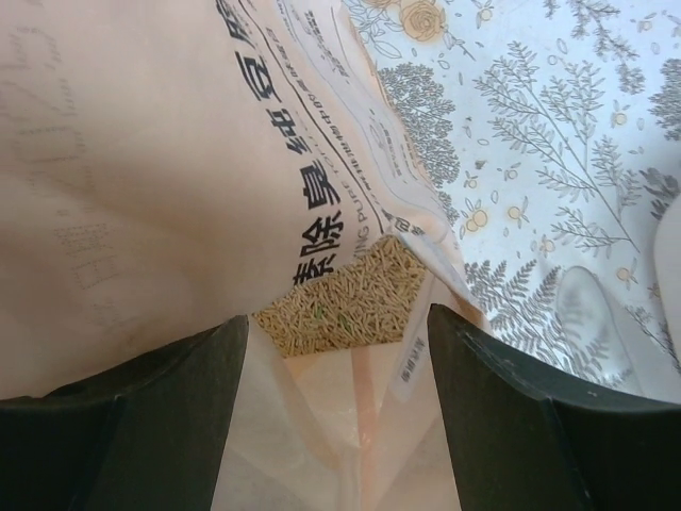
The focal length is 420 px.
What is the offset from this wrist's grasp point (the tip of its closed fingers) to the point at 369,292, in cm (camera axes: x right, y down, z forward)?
(2.1, 0.3, 13.9)

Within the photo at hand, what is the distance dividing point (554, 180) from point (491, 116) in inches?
2.47

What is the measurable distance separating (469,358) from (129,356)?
0.08 metres

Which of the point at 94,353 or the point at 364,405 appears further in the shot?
the point at 364,405

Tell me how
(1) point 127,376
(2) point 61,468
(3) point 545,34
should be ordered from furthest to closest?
(3) point 545,34 → (1) point 127,376 → (2) point 61,468

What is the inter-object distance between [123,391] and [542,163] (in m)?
0.29

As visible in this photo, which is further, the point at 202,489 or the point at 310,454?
the point at 310,454

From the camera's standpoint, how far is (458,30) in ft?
0.94

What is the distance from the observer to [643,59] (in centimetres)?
28.3

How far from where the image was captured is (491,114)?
287 millimetres

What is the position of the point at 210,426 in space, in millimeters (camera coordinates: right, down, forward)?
(-34, 44, 110)

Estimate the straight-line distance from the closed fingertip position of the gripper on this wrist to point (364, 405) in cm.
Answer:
16.6

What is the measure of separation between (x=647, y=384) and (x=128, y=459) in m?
0.34

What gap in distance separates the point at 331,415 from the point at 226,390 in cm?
18.8

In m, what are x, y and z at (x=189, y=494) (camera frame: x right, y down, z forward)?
(-0.035, 0.054, 0.096)

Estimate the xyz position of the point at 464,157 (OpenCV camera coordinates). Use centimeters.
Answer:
(8.6, -7.1, 28.9)

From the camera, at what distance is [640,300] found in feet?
0.95

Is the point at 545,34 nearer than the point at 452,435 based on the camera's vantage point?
No

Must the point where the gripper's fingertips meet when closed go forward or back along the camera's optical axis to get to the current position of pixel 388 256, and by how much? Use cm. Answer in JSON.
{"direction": "forward", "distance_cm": 13.7}

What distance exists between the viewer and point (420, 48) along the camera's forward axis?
286 millimetres

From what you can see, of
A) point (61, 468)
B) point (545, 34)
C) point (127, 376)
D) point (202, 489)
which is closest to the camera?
point (61, 468)

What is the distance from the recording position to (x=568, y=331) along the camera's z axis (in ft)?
0.96

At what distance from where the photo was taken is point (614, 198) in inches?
11.33

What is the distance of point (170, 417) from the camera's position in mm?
85

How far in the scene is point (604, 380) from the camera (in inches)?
11.58

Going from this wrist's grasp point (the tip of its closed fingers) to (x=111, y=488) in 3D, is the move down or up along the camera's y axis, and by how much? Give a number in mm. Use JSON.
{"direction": "down", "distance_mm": 18}

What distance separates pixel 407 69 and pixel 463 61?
3.9 cm
